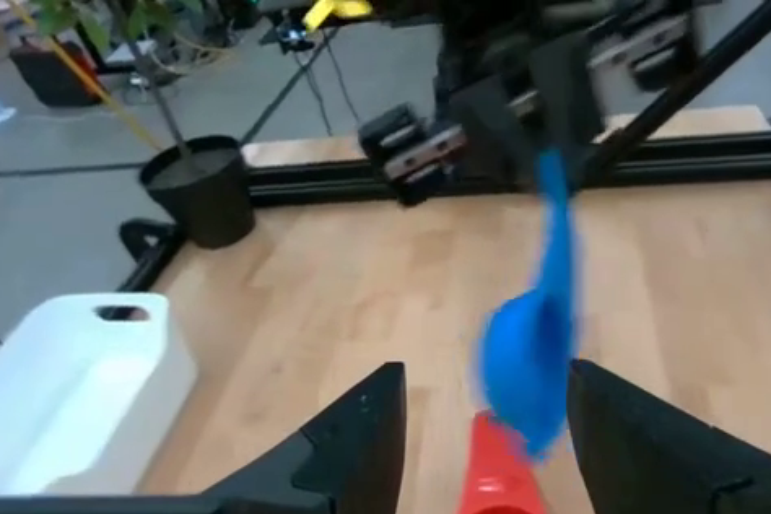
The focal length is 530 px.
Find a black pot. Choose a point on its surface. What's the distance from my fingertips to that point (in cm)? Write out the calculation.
Where the fingertips would meet: at (488, 390), depth ≈ 11.0 cm
Black pot: at (199, 186), depth ≈ 58.0 cm
Ahead = object depth - fingertip depth = 58.0 - 11.0 = 47.0 cm
Right of the fingertips ≈ -27.7 cm
Down from the fingertips ≈ -14.3 cm
Straight-line distance = √(ahead² + right² + down²) = √(47.0² + (-27.7)² + (-14.3)²) = 56.4 cm
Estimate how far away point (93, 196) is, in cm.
283.7
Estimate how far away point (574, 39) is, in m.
0.256
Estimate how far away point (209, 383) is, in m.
0.487
